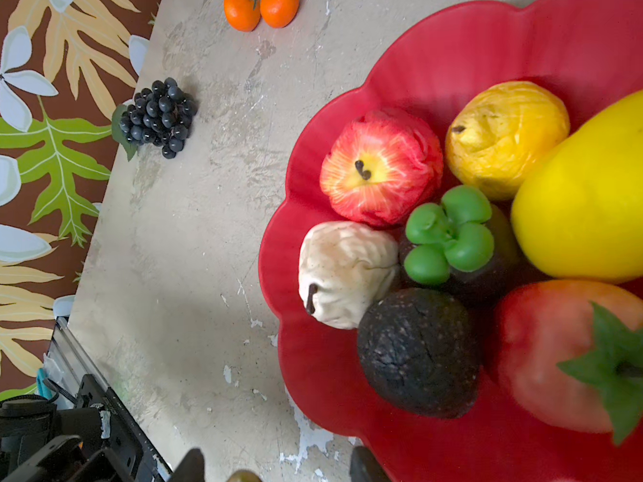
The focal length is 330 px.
Q: In the camera's view, which way, left or right, should the red leafy-capped fruit at <572, 354> be pushed to move it toward the gripper?
a: right b: left
A: b
Q: If this shot were displayed mirrored, like a selfie preview, is the red leafy-capped fruit at <572, 354> on the left or right of the dark avocado?
a: left b: right
A: a
Q: Rebuilding this photo as paper cutout layers, should the red apple be placed behind the red leafy-capped fruit at <572, 354>?
a: no b: yes
A: b
Q: Would the camera flash's light be weaker by the time it reached the red apple than at the red leafy-capped fruit at <572, 354>?
a: no b: yes
A: b
